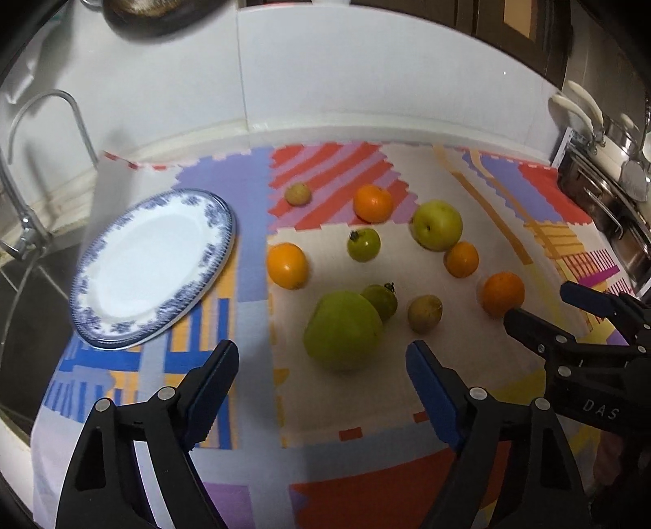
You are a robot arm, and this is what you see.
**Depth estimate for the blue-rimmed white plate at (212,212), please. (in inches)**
9.9

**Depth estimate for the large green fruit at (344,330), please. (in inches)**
5.3

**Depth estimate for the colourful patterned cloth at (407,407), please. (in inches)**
5.7

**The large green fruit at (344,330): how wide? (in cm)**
4.3

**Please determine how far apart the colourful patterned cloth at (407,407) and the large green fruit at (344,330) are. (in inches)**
2.9

